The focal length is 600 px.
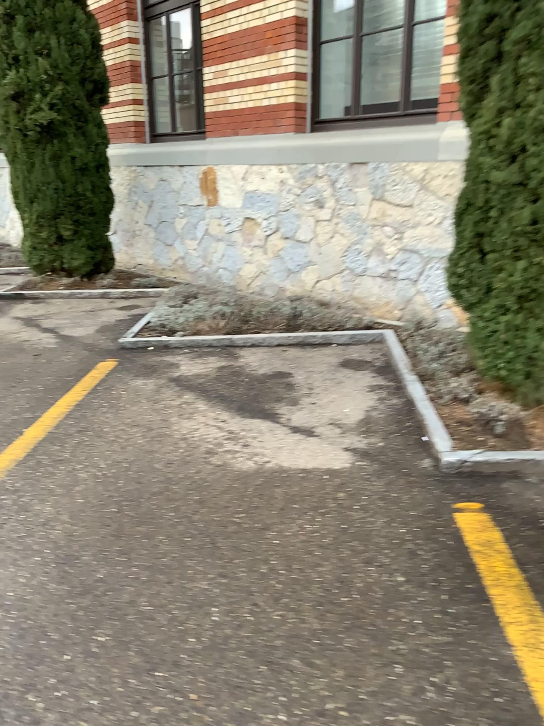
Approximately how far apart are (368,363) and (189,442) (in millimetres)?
1706

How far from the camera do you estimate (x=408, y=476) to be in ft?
9.39

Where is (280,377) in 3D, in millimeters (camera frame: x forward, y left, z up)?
(4324, -70, -160)

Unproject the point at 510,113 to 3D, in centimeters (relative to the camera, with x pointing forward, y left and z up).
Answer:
(274, -109, 110)

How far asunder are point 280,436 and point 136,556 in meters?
1.21

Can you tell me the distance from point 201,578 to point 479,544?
1.07 m

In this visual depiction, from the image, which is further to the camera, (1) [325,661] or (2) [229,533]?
(2) [229,533]

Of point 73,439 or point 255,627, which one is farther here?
point 73,439

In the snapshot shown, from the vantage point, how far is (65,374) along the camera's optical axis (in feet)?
15.0

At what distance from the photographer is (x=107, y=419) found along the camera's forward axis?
369 cm

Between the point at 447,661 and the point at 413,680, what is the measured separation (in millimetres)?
133

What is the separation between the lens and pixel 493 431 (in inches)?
120

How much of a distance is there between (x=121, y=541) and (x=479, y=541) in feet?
4.66

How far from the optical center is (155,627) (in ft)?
6.48

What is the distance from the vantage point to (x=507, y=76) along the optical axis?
2701mm

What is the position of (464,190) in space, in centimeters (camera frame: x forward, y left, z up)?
(308, -99, 85)

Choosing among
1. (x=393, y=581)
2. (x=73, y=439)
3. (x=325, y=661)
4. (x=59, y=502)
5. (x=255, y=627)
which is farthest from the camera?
(x=73, y=439)

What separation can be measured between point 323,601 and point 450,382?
1.87 meters

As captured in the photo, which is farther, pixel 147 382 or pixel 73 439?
pixel 147 382

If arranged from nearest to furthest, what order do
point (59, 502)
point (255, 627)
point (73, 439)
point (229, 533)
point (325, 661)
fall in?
point (325, 661)
point (255, 627)
point (229, 533)
point (59, 502)
point (73, 439)

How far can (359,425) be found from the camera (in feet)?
11.3

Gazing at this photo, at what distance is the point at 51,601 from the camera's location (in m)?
2.12

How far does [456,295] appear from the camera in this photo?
327cm
